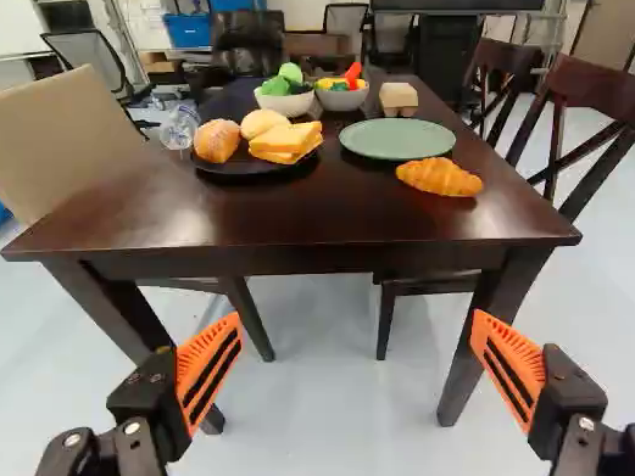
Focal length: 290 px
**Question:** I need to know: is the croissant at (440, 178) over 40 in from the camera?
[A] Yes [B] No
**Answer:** B

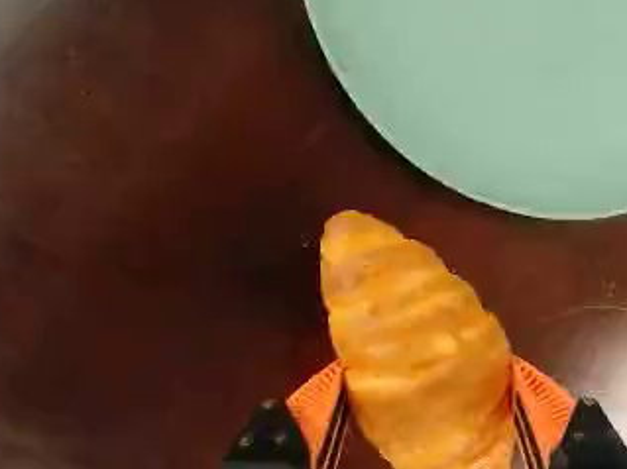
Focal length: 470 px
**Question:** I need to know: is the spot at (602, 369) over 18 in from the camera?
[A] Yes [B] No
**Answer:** B

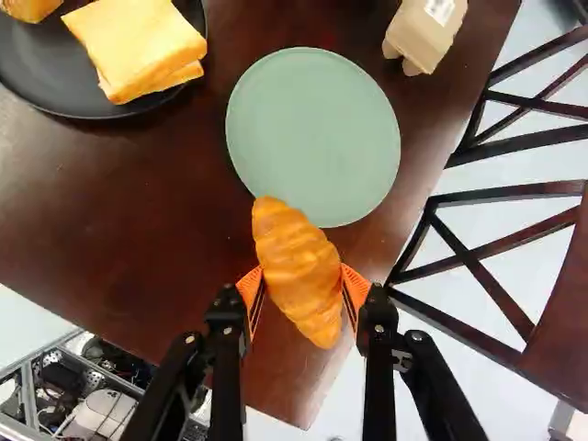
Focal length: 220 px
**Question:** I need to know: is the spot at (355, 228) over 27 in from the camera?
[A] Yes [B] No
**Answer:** B

